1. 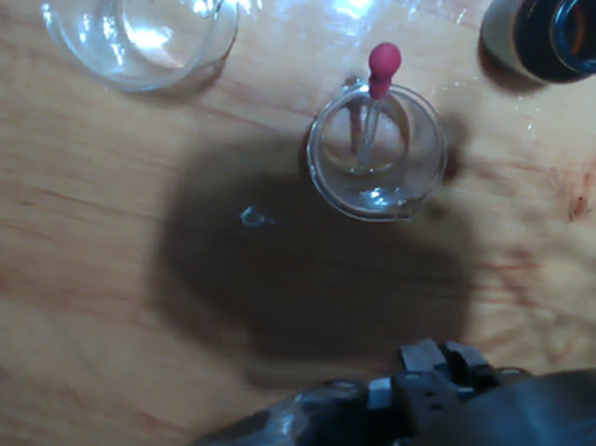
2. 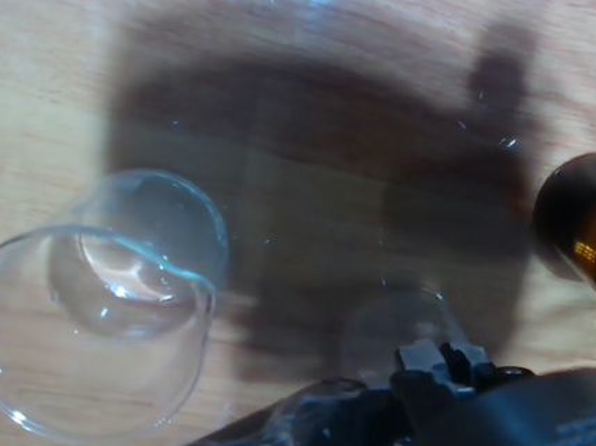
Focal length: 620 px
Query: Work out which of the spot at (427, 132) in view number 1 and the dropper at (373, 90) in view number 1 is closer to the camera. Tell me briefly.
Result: The nearer one is the dropper at (373, 90) in view number 1.
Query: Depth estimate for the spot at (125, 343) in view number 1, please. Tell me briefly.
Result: The depth is 44.2 cm.
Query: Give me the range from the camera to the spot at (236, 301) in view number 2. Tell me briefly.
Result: The camera is 31.6 cm from the spot at (236, 301) in view number 2.
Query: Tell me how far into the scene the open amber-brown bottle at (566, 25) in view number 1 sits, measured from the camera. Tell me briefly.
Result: It's roughly 28.8 cm from the lens.
